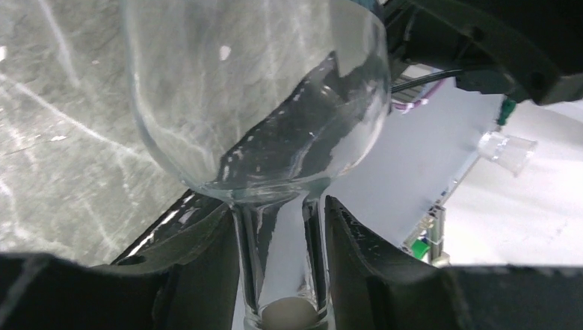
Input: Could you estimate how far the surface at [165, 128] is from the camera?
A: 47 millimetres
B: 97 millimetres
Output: B: 97 millimetres
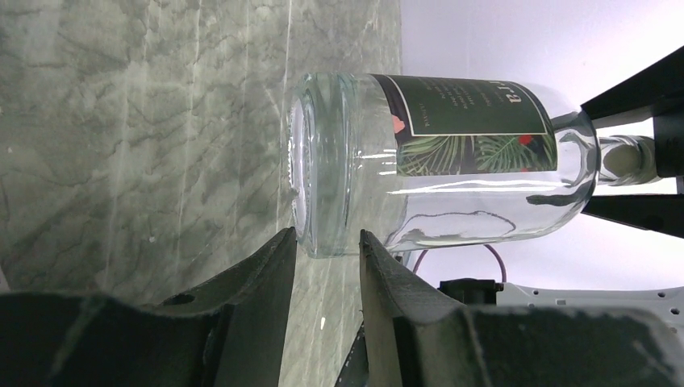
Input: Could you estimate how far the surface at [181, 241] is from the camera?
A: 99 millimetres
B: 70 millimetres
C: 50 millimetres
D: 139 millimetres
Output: D: 139 millimetres
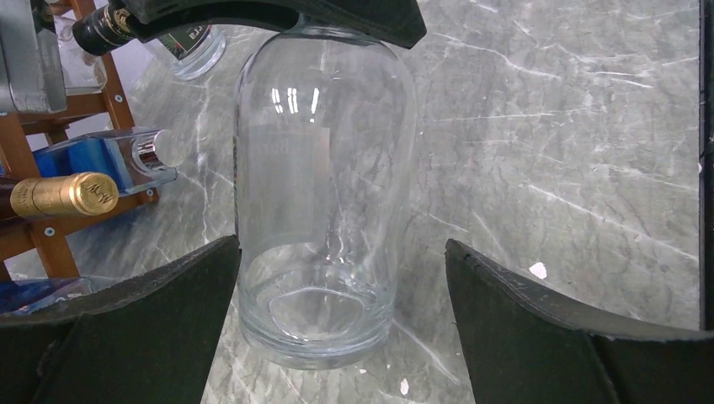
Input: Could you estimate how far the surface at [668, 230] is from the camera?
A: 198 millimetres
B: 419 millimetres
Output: A: 198 millimetres
